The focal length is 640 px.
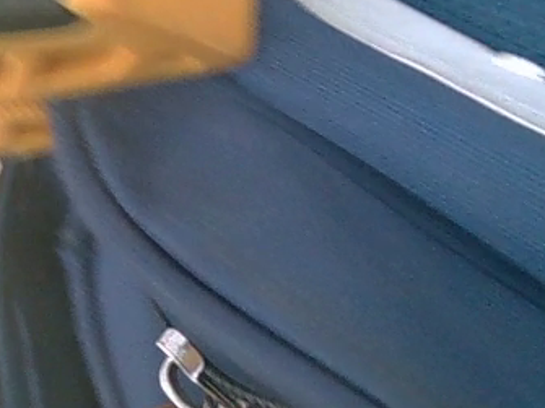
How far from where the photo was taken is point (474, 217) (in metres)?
0.079

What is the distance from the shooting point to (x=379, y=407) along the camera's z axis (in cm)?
6.8

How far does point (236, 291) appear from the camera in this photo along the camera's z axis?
7.5 centimetres

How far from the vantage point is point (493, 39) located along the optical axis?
8.5 cm

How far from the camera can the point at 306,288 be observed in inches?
2.95

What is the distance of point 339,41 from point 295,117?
0.012 meters

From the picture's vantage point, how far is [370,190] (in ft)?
0.275

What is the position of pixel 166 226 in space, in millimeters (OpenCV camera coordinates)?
(-13, 3, 80)

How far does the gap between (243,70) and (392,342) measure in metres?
0.043

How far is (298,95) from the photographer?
0.292 ft

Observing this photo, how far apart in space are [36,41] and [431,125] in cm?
4.8

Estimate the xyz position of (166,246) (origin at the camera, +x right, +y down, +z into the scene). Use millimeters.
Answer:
(-13, 5, 80)

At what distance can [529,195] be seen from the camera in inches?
2.97

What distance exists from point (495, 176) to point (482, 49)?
1.9cm

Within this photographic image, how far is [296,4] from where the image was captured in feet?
0.308

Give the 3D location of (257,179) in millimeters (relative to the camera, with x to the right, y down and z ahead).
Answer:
(-2, -3, 84)
